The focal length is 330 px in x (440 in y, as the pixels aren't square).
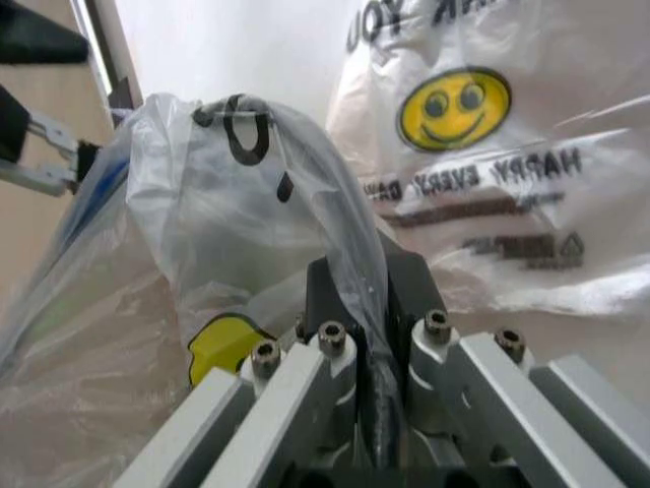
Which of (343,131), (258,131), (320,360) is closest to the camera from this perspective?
(320,360)

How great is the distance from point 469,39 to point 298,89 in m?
0.260

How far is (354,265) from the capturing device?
0.353 feet

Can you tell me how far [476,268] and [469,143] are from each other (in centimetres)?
10.3

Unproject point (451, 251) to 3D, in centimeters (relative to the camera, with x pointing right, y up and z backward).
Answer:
(14.7, -0.5, -37.4)

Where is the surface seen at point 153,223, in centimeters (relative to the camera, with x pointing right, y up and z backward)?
(-7.9, 0.8, -15.6)

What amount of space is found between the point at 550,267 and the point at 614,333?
7.6 centimetres

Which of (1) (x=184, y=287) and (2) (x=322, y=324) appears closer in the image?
(2) (x=322, y=324)

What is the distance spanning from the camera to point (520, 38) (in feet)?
1.006

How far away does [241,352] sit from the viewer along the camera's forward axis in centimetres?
15.7

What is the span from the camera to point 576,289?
0.328 meters

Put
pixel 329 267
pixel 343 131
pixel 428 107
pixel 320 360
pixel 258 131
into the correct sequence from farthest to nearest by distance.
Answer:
pixel 343 131 → pixel 428 107 → pixel 258 131 → pixel 329 267 → pixel 320 360

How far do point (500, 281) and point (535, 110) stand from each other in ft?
0.442

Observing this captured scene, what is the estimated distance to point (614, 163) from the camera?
0.290m

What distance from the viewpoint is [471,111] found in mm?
348

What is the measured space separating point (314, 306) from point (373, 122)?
0.313 m

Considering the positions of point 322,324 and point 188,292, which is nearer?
point 322,324

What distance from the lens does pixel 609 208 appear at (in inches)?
11.82

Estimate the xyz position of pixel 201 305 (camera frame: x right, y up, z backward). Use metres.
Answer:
(-0.060, -0.022, -0.165)

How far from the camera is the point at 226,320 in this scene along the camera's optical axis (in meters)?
0.162

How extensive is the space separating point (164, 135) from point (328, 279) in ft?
0.358

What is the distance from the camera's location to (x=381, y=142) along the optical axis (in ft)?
1.255

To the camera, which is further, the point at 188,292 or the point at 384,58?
the point at 384,58
